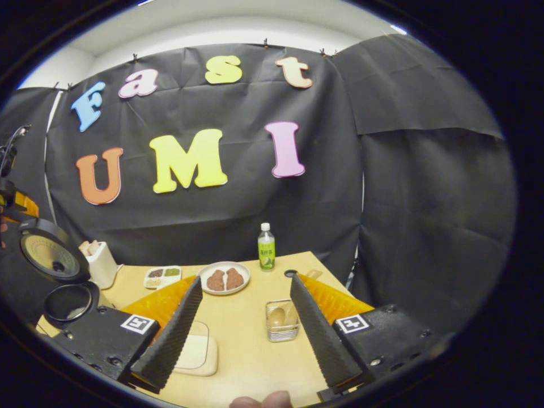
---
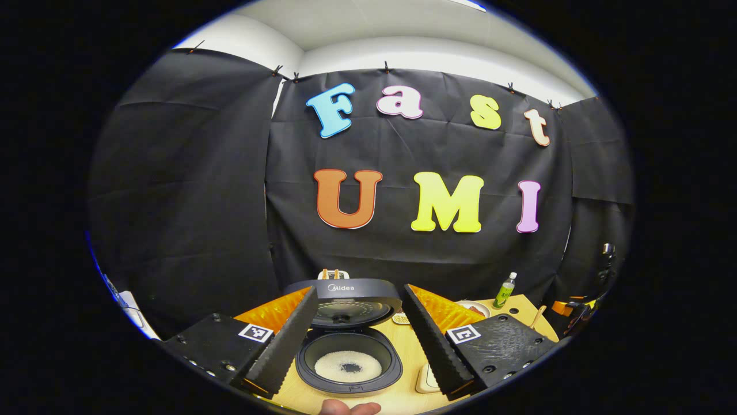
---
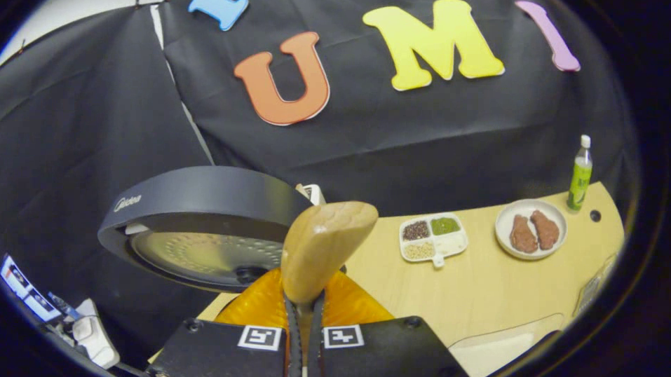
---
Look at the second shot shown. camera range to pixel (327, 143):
83.1 cm.
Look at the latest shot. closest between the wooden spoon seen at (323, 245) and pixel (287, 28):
The wooden spoon seen at (323, 245).
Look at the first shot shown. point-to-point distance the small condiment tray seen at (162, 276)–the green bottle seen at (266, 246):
43.9 cm.
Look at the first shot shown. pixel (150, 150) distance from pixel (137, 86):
47.2 cm.
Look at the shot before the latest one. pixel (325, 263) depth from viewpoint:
86.0 cm.
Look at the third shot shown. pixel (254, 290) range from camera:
10.2 cm.
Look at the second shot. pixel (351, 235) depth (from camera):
84.9 cm.
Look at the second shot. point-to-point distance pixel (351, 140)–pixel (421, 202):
46.6 cm.
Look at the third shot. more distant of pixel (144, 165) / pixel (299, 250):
Pixel (144, 165).
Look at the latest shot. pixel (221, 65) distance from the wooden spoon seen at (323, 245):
80.9 cm.
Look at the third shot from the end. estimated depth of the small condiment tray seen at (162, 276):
56.4 cm.
